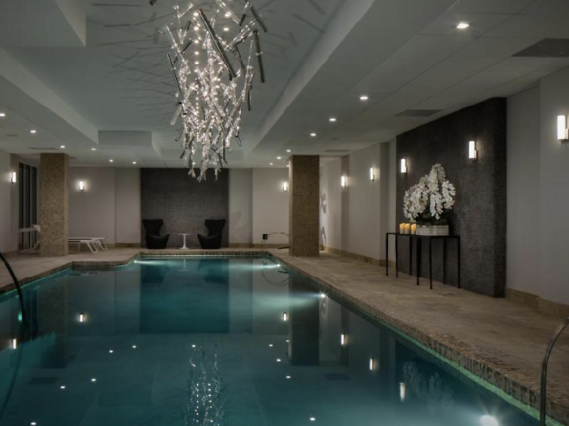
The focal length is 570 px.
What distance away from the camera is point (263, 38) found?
6.91 meters

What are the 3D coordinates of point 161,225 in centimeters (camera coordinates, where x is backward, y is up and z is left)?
(-2106, -46, 461)

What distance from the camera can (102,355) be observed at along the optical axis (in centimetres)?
561

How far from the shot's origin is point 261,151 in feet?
51.3

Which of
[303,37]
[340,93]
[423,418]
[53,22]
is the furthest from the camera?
[340,93]

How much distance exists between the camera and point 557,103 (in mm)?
7161

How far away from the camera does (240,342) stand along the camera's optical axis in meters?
6.25

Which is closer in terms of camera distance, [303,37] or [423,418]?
[423,418]

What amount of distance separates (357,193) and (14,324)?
10629 millimetres

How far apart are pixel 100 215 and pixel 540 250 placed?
16.7 m

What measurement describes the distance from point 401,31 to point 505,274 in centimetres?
475

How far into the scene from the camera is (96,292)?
32.8ft

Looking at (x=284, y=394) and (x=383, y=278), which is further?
(x=383, y=278)

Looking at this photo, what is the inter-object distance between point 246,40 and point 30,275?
7.01m

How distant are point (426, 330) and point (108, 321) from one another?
13.3 ft

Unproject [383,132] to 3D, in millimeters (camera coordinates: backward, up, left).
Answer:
(-12119, 1716, -2105)

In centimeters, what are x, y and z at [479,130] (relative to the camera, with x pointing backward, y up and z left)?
(-900, 130, -305)

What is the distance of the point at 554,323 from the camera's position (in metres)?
6.62

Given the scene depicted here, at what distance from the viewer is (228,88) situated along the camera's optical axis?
652 cm

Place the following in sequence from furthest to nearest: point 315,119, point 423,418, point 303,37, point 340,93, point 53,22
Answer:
point 315,119
point 340,93
point 303,37
point 53,22
point 423,418

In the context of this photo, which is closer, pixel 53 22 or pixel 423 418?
pixel 423 418

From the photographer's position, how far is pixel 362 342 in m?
6.27

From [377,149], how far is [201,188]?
9.24 meters
